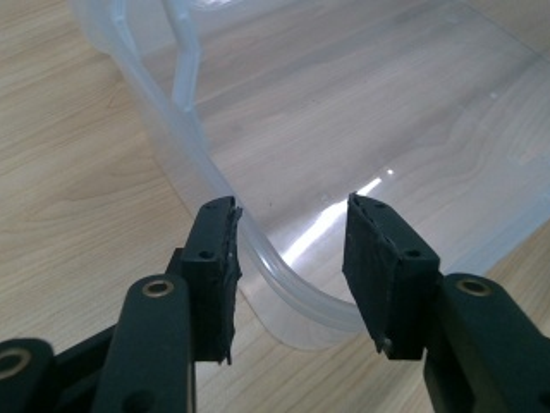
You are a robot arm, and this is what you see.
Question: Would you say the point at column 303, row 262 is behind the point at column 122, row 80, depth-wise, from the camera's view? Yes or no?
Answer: No

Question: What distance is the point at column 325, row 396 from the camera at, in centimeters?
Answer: About 17.7 centimetres

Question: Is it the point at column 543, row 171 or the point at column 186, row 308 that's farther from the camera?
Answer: The point at column 543, row 171

